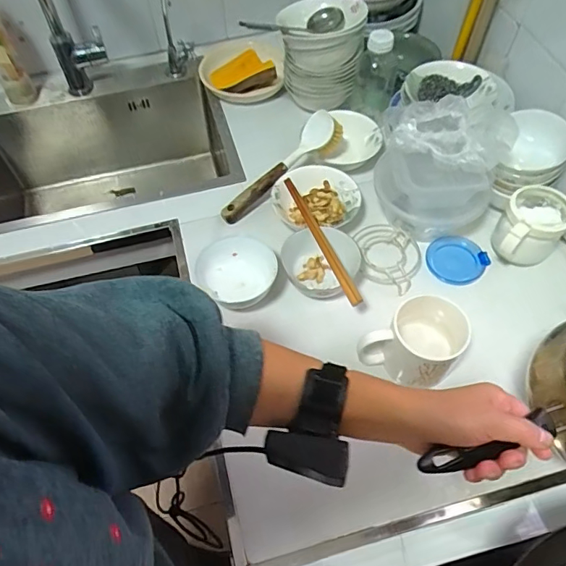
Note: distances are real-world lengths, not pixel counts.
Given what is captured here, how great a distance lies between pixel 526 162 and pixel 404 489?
50.5cm

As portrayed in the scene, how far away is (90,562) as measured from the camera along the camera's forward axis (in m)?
0.25

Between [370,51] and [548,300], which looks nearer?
[548,300]

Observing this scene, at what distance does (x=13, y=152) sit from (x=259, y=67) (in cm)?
53.8

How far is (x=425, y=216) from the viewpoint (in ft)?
2.31

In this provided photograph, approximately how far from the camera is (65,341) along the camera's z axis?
11.04 inches

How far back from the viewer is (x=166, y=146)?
1065mm

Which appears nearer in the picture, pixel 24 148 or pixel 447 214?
pixel 447 214

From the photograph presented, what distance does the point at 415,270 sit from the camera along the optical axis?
705 millimetres

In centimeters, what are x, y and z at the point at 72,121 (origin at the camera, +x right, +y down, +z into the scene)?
(-42.5, -32.6, 96.2)

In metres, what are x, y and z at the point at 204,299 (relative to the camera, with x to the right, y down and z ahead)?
(-0.065, 0.014, 0.391)

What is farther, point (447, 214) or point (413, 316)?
point (447, 214)

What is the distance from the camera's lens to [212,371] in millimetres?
366

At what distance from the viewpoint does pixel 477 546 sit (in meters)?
0.58

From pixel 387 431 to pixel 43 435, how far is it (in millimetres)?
261

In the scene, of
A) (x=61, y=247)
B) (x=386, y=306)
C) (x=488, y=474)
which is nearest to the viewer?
(x=488, y=474)

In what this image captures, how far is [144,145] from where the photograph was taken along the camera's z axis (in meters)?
1.05

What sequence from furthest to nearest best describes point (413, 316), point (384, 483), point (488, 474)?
point (413, 316) → point (384, 483) → point (488, 474)

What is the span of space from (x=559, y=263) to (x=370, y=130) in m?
0.37

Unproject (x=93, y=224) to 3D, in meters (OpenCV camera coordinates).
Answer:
(-0.309, -0.095, 0.767)

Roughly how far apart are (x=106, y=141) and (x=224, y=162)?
0.849 ft

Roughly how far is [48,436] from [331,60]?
0.73 metres

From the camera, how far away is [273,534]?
0.52m
